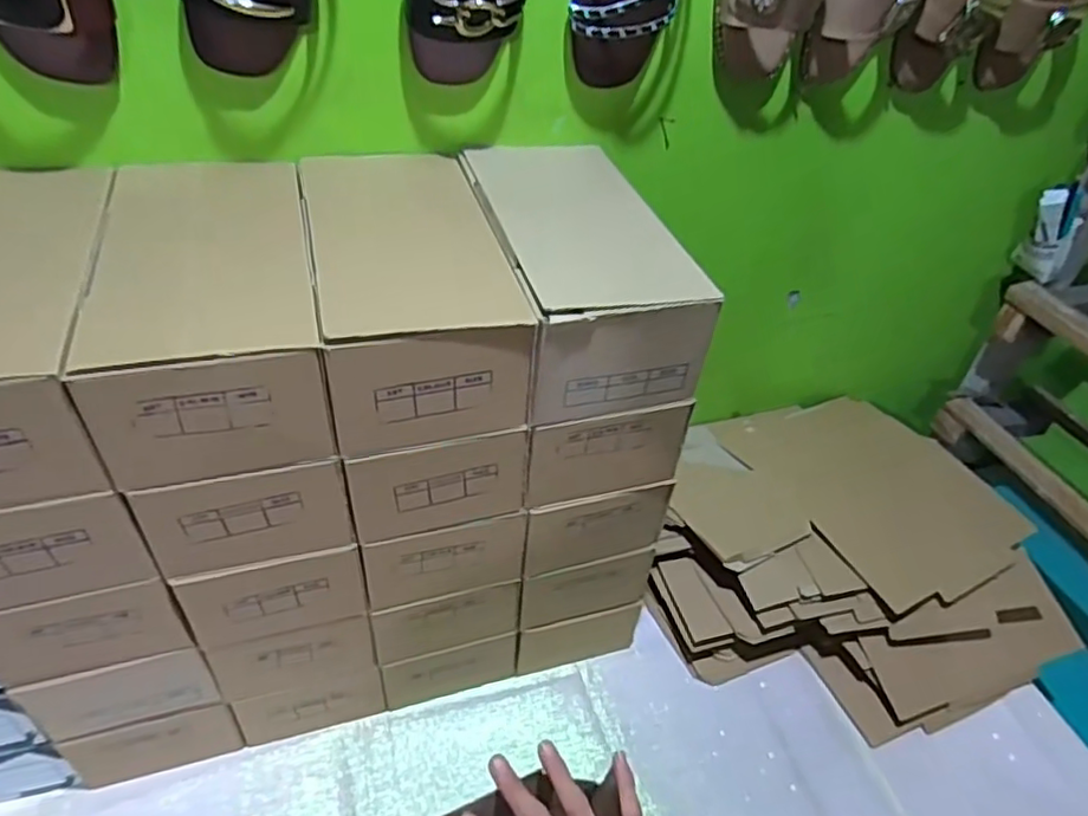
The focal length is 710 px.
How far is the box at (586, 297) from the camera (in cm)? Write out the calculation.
Edge pixels: (566, 147), (637, 410)
Actual size ≈ 22.9 cm
Apparent size = √((637 − 566)² + (410 − 147)²) = 272 px
Distance from the camera = focal length × actual size / apparent size = 710 × 22.9 / 272 = 59.8 cm
